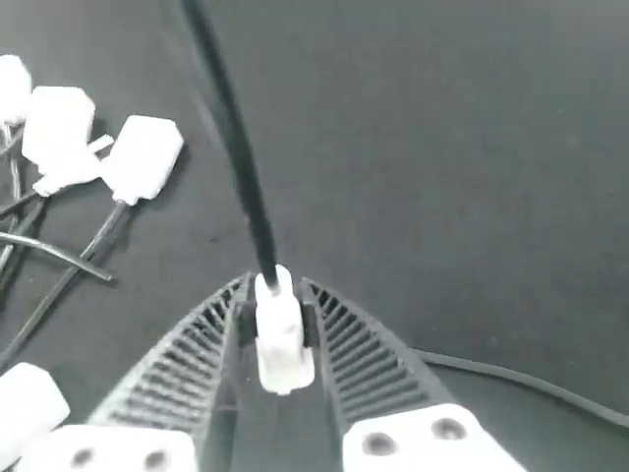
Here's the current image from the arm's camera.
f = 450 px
Input: Compute the depth of the white plug at <280, 339> in camera coordinates. Roughly is fine.
Output: It's about 119 mm away.
Input: Compute the depth of the spot at pixel <551, 60> in camera coordinates. Roughly is fine.
Output: It's about 310 mm away.
Input: Compute the depth of the spot at pixel <419, 255> in camera coordinates. Roughly is fine.
Output: It's about 245 mm away.
Input: Compute the depth of the spot at pixel <481, 332> in camera coordinates. Roughly is fine.
Output: It's about 224 mm away.
Input: Compute the depth of the spot at pixel <63, 211> in camera coordinates. Roughly is fine.
Output: It's about 269 mm away.
Input: Compute the depth of the spot at pixel <476, 366> in camera coordinates. Roughly is fine.
Output: It's about 215 mm away.
